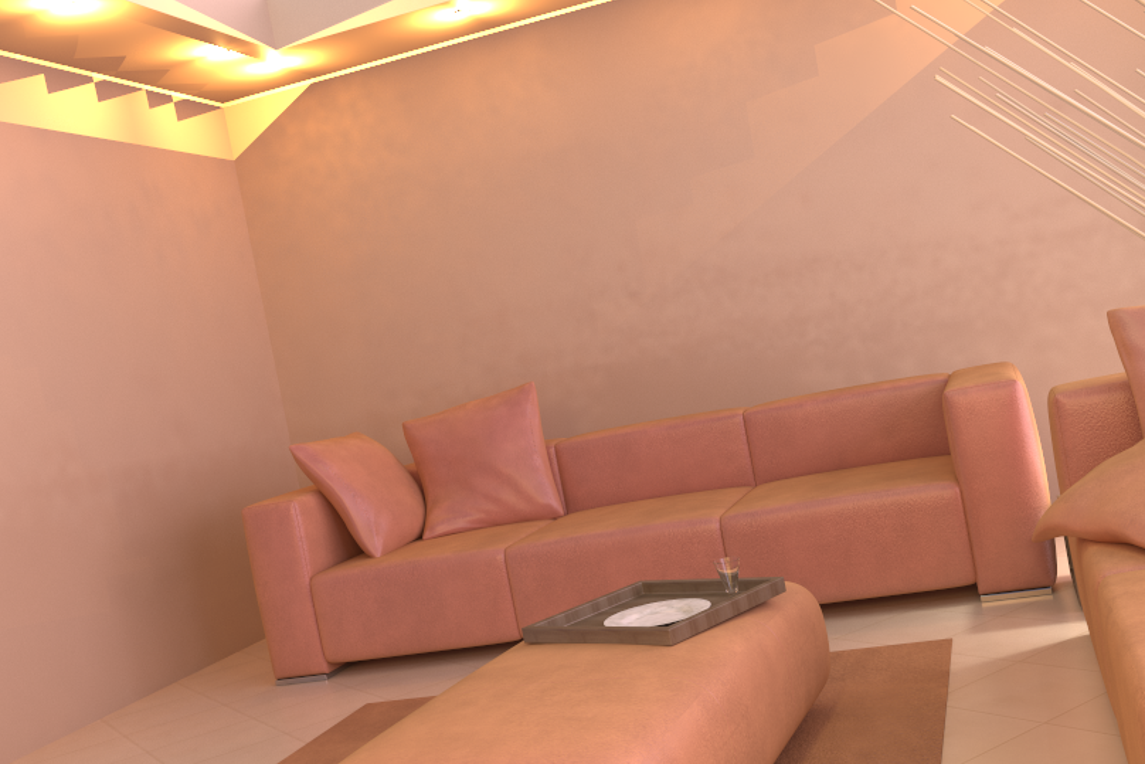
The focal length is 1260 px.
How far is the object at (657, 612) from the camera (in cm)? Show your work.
Opposite edges: (603, 623), (711, 604)
Actual size ≈ 24.0 cm
Size in the image = √((711 − 603)² + (623 − 604)²) = 110 px
Distance from the camera = focal length × actual size ÷ size in the image = 1260 × 24.0 ÷ 110 = 274.9 cm
